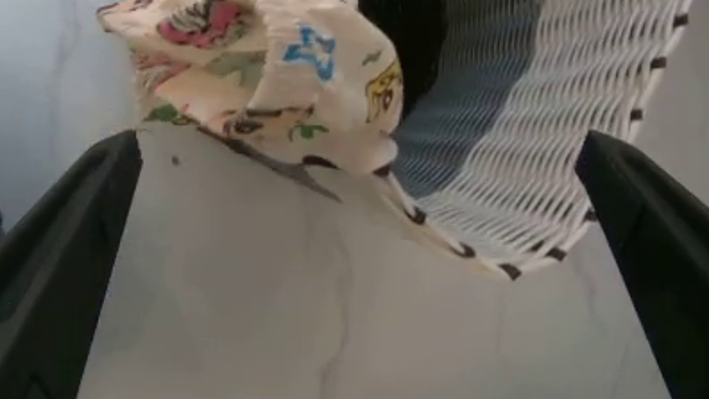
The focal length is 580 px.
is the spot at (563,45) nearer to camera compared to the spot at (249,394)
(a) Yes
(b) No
a
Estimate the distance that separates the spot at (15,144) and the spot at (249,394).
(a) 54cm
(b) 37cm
b
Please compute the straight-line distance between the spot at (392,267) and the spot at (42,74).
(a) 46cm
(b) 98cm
a
